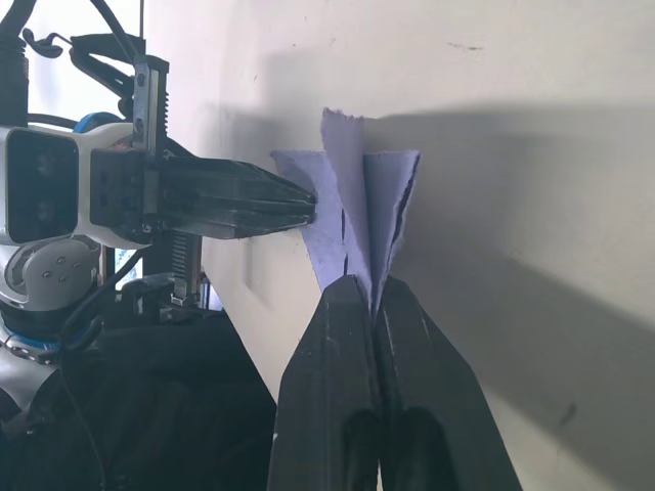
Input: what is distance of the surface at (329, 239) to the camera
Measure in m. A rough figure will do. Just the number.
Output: 0.15
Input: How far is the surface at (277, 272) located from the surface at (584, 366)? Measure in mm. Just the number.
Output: 145
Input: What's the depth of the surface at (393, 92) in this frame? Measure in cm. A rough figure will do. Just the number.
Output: 13
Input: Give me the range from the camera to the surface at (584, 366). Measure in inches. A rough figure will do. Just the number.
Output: 3
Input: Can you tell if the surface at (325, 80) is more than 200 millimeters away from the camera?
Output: no
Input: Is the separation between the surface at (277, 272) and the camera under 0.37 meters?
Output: yes
